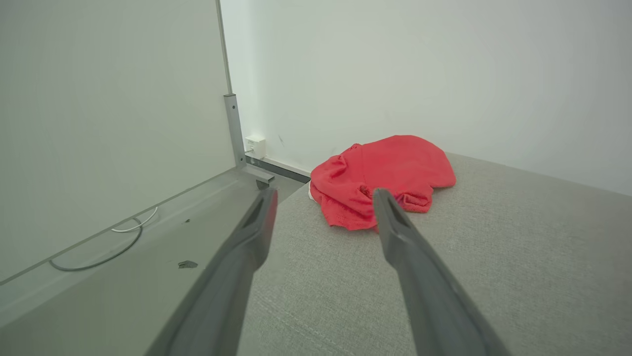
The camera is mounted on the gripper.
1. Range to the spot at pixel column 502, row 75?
56.4 cm
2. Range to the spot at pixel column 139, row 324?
54.9 cm
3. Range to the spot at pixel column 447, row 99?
65.0 cm
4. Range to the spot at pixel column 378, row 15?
65.6 cm
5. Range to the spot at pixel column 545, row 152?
57.5 cm
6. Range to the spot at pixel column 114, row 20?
58.8 cm
